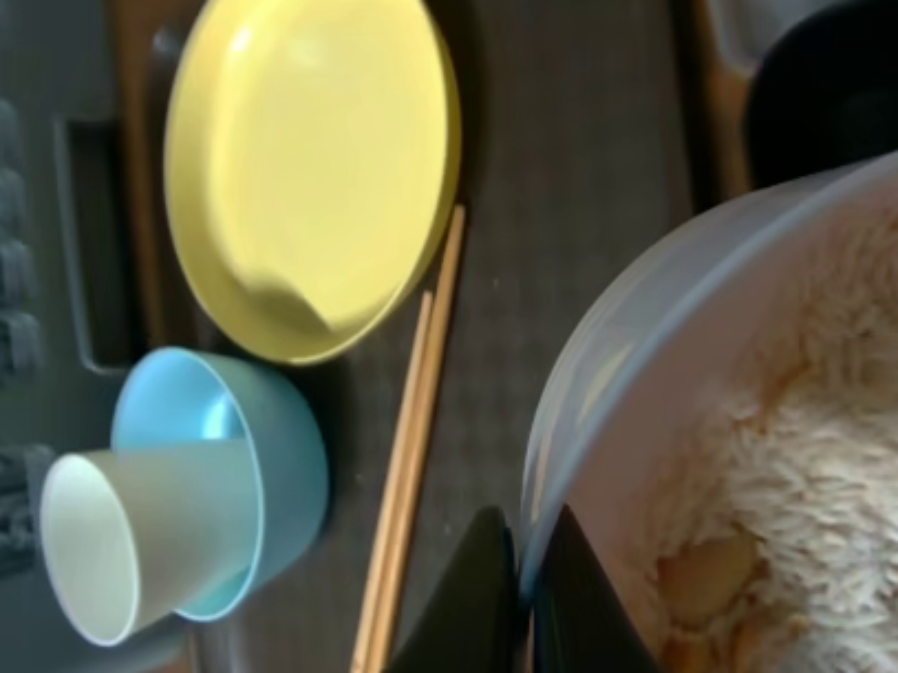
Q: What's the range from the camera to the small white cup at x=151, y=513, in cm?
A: 27.6 cm
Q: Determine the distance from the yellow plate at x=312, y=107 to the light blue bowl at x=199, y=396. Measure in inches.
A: 6.0 in
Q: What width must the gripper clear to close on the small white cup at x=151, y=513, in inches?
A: 3.5 in
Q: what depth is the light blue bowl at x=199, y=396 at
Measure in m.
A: 0.352 m
